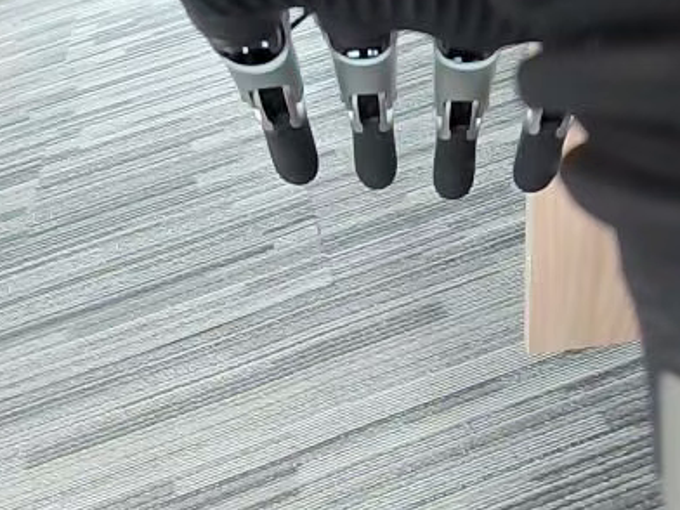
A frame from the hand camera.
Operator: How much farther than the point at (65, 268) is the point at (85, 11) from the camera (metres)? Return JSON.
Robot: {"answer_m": 0.559}
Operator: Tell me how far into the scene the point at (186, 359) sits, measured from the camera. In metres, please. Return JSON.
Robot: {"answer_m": 0.583}
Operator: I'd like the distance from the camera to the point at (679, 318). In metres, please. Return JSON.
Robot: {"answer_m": 0.060}
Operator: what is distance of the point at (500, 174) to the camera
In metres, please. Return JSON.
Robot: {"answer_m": 0.678}
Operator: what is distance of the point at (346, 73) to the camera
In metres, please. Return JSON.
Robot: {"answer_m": 0.145}
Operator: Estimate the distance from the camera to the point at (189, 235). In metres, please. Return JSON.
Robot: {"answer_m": 0.732}
